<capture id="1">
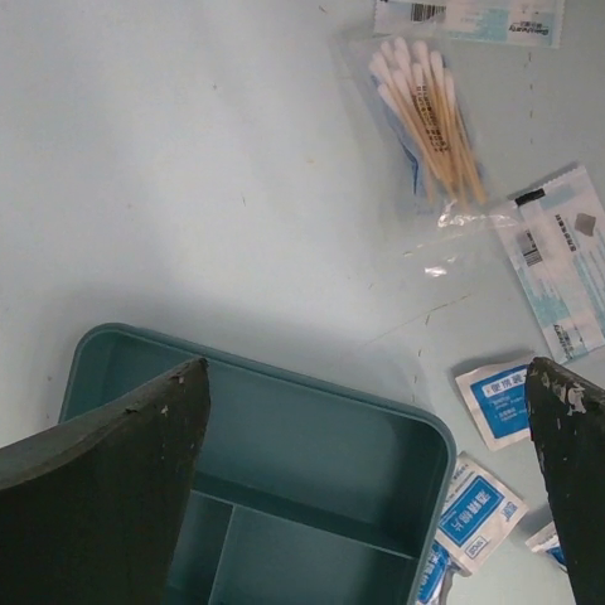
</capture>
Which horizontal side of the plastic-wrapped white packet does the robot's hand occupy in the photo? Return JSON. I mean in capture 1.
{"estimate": "left"}
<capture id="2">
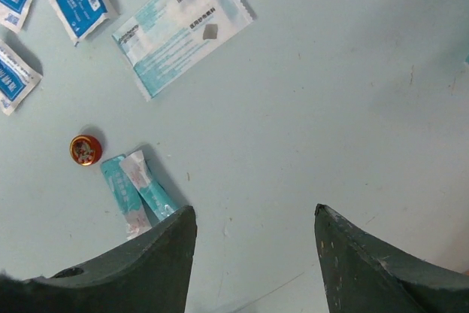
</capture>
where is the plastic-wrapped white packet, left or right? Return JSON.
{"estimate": "left"}
